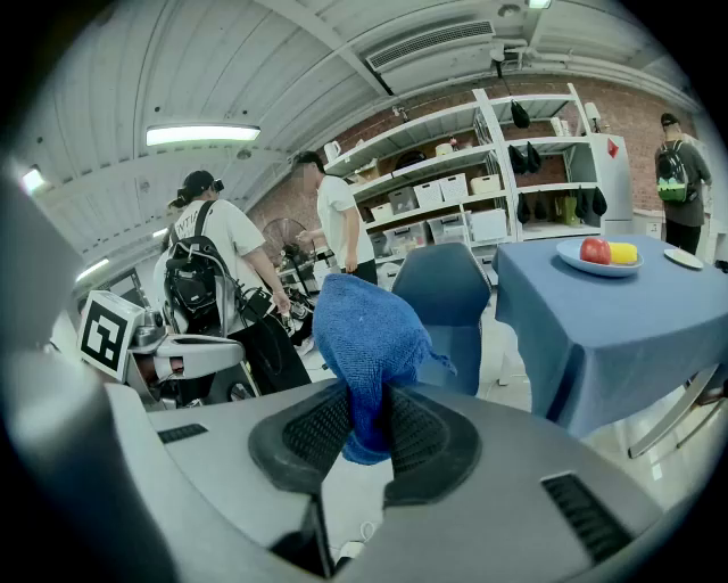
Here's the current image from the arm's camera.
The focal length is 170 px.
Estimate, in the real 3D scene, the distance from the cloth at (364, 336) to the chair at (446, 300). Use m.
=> 0.7
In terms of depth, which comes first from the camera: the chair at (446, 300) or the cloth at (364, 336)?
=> cloth
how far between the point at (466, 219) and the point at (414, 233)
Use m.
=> 0.5
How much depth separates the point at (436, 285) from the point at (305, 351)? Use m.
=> 1.1
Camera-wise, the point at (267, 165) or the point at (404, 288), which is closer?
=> point at (404, 288)
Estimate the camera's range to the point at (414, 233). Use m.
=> 1.7
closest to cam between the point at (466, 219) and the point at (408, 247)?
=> point at (466, 219)
